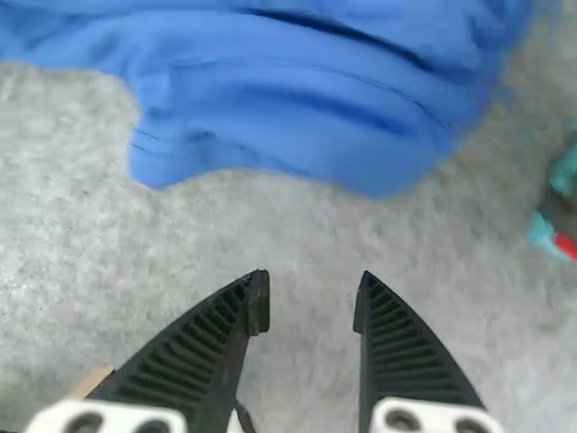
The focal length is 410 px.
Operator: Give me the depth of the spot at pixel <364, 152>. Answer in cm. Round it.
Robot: 16 cm.
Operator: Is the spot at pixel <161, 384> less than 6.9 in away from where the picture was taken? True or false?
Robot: True.
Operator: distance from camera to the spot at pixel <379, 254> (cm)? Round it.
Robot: 19 cm.
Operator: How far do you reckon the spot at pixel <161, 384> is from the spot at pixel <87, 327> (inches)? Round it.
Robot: 5 in.
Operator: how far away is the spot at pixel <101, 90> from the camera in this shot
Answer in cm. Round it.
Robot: 17 cm.
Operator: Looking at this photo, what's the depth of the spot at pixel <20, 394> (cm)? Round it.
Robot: 21 cm.
